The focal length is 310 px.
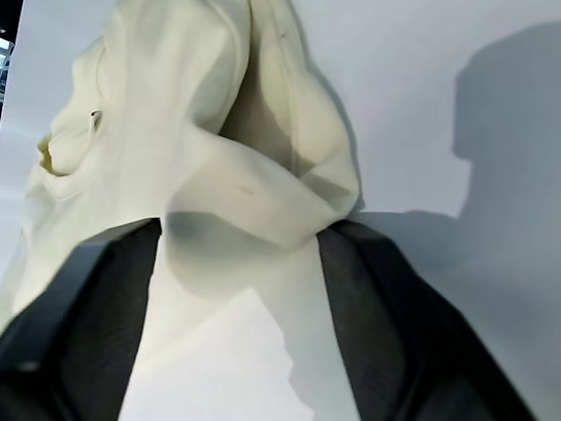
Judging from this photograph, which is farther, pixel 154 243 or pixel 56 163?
pixel 56 163

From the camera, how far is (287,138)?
0.348 feet

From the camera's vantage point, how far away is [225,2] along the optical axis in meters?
0.13

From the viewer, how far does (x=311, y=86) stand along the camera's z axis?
10.2cm

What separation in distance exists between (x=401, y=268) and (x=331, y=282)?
0.066 feet

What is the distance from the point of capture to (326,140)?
3.73 inches

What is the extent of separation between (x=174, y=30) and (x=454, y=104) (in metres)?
0.13

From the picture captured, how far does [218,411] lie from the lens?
114 millimetres

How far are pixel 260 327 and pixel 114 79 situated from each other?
201 mm

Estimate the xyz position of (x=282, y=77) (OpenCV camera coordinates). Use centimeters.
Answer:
(0.0, -4.7, 11.2)

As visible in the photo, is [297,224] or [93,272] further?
[297,224]

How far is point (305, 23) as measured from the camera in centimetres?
11.7

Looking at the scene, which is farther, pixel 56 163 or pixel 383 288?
pixel 56 163

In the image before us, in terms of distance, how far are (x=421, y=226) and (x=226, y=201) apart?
55 mm

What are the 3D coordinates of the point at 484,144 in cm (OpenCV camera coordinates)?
(4.8, -1.5, 7.8)

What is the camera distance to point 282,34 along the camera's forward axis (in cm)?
11.5

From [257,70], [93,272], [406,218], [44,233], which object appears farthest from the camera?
[44,233]

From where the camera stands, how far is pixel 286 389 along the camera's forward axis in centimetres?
9.8

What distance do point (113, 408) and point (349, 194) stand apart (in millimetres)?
77

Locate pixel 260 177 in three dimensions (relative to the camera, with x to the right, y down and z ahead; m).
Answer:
(-0.006, -0.009, 0.090)

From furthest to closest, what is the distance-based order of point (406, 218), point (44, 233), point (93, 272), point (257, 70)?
point (44, 233), point (257, 70), point (406, 218), point (93, 272)

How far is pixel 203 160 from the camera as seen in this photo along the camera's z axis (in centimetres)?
9.8

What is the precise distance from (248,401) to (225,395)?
1.1 centimetres
